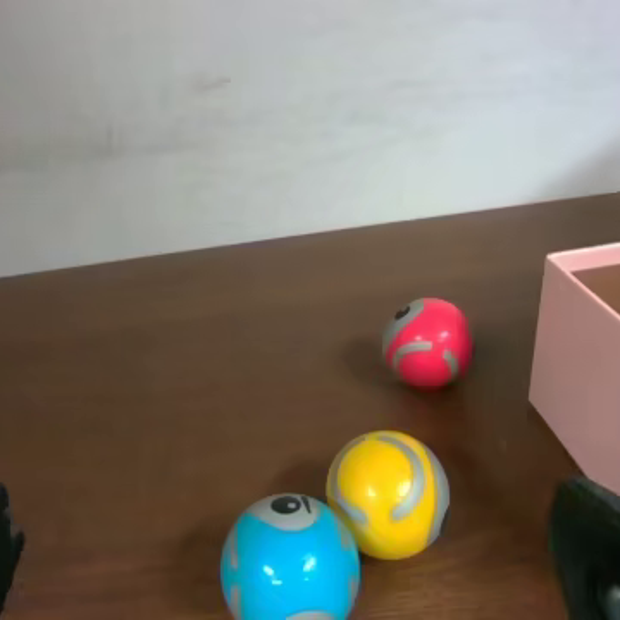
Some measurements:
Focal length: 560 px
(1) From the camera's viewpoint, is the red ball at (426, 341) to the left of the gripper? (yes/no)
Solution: no
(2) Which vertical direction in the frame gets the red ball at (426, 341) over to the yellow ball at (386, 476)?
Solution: down
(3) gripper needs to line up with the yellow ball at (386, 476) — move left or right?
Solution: right
